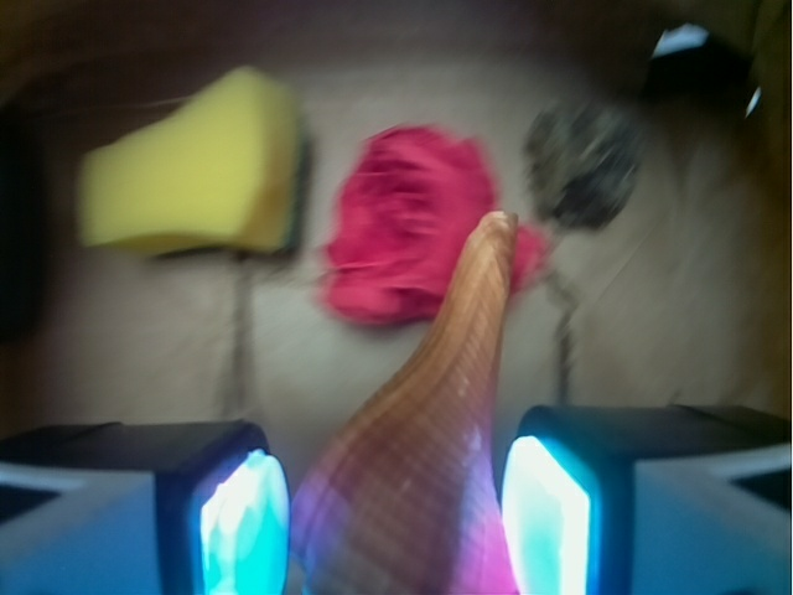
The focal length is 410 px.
1. Is the dark lumpy rock more than 6 cm wide, edge to edge? Reply YES or NO.
NO.
2. Compute the depth of the dark lumpy rock in camera coordinates. Answer in centimetres.
The dark lumpy rock sits about 12.0 cm away.
